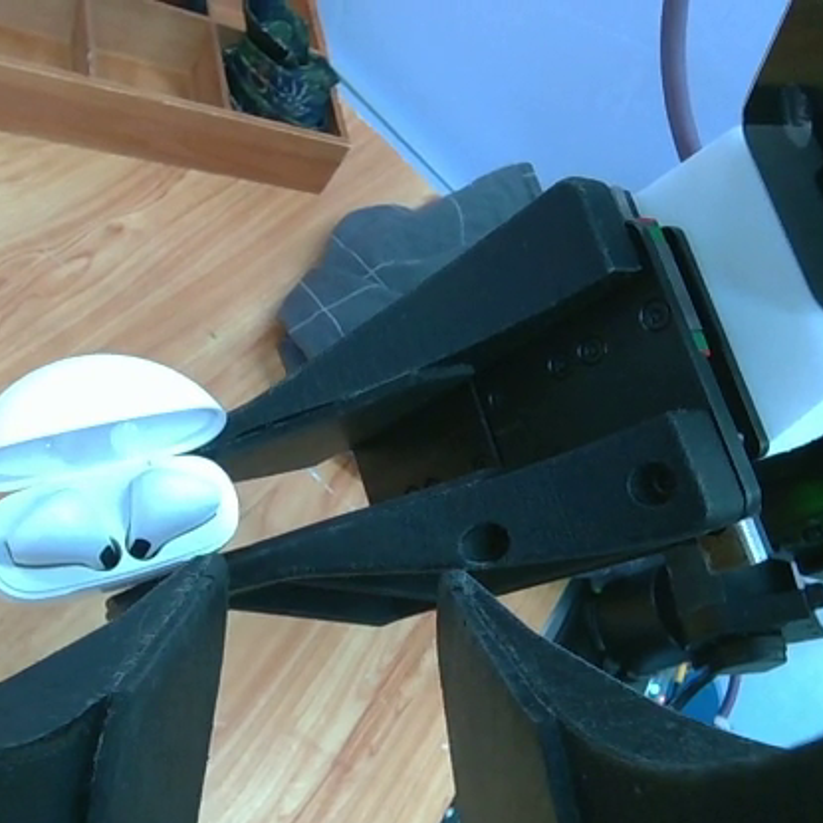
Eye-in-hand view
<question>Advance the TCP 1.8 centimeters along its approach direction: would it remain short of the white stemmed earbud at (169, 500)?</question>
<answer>No</answer>
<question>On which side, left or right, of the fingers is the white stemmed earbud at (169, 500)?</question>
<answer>left</answer>
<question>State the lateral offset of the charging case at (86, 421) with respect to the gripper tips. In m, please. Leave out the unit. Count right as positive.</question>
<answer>-0.040</answer>
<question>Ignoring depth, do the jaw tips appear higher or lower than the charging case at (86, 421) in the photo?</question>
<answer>Lower</answer>
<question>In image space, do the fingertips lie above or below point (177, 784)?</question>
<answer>Above</answer>
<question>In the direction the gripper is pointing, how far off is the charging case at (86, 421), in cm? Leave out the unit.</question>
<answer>0.9</answer>
